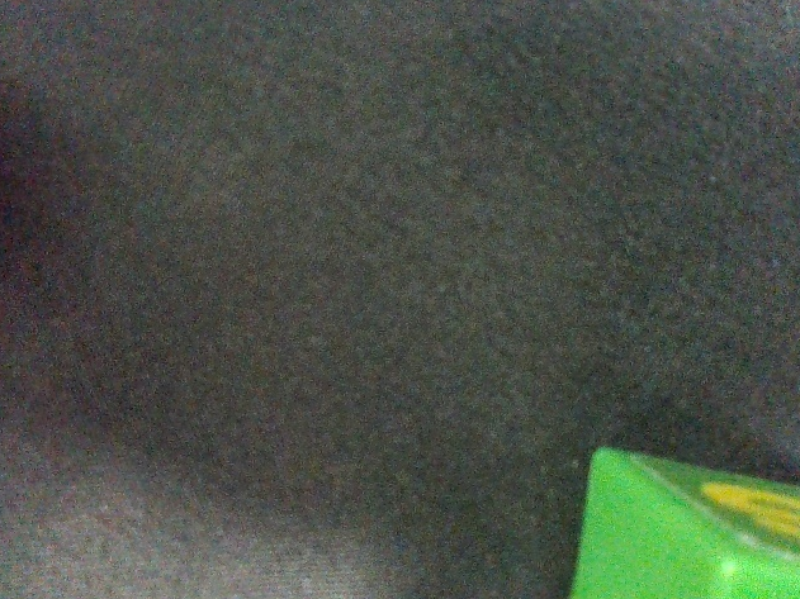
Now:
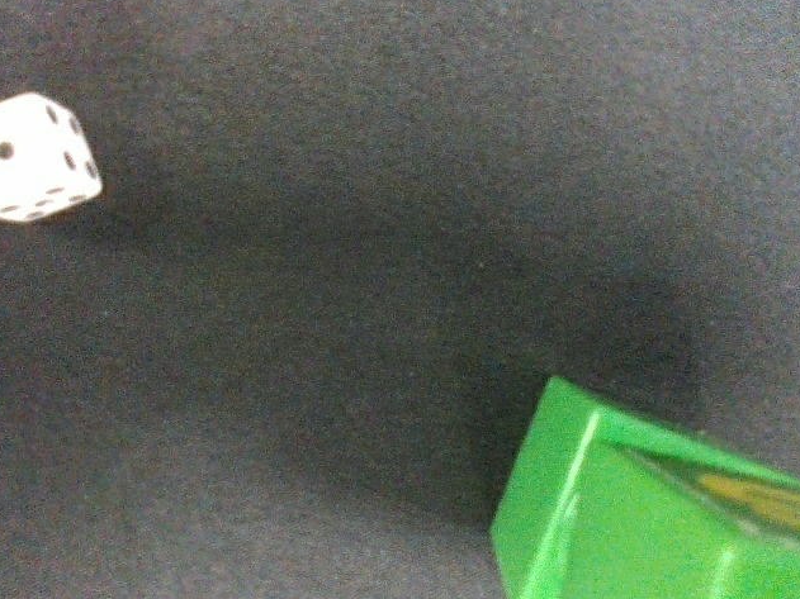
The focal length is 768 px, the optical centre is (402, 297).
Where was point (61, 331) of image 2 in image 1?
out of view
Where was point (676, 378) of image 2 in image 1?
out of view
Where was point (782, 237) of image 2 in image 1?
out of view
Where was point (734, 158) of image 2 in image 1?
out of view
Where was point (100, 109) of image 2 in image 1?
out of view
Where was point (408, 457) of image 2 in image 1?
out of view
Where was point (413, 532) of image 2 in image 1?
out of view
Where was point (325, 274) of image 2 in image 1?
out of view
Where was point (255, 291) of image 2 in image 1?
out of view
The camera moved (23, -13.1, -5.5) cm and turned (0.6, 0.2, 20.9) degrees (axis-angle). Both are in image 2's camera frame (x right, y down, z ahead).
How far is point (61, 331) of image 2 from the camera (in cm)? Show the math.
Match in image 1: out of view, so can't triangulate
Depth by eye: about 14.2 cm
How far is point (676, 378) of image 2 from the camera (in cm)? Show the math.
Match in image 1: out of view, so can't triangulate
Depth by eye: about 14.0 cm
